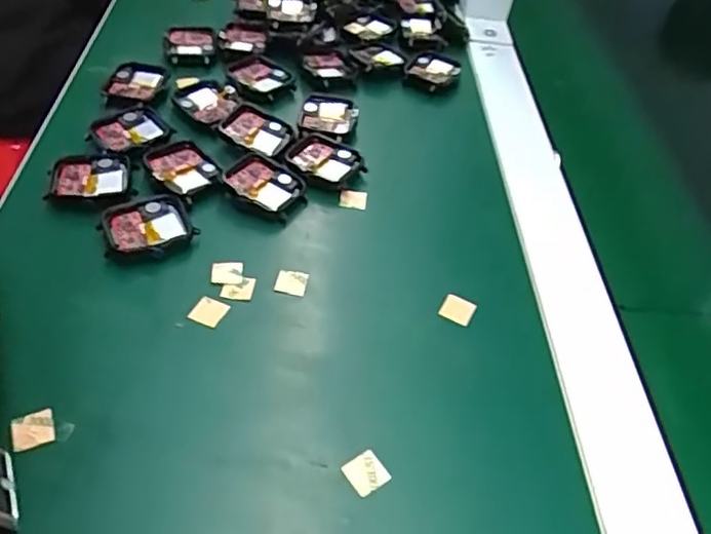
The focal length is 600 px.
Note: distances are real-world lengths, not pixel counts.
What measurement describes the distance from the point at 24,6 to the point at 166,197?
46.1 centimetres

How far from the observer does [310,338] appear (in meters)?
0.30

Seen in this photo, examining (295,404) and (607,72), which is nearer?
(295,404)

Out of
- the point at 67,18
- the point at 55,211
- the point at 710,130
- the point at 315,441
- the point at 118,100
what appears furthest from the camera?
the point at 710,130

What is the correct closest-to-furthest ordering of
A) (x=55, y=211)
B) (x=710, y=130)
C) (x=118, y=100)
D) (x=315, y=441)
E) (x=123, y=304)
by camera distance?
(x=315, y=441)
(x=123, y=304)
(x=55, y=211)
(x=118, y=100)
(x=710, y=130)

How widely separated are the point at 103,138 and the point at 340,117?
0.15 meters

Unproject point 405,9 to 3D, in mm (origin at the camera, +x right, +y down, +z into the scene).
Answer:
(44, -227, 531)

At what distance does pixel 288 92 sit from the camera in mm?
424

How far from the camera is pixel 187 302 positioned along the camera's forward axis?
303 mm

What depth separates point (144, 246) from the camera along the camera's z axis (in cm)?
31.2

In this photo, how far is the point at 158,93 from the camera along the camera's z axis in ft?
1.32

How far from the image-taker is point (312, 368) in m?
0.29

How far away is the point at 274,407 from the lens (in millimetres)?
269

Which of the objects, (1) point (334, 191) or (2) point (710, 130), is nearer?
(1) point (334, 191)

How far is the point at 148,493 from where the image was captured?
0.791 feet

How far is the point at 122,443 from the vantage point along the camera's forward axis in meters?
0.25

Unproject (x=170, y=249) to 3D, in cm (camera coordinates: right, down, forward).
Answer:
(-9.7, -0.9, 31.5)

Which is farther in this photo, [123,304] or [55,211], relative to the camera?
[55,211]

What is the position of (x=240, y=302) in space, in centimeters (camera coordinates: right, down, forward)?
(-5.9, 1.8, 30.7)

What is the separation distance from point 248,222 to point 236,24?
0.22 m

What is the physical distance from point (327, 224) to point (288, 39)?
0.18m

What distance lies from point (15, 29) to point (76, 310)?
20.25 inches

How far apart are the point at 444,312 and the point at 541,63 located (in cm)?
42.9
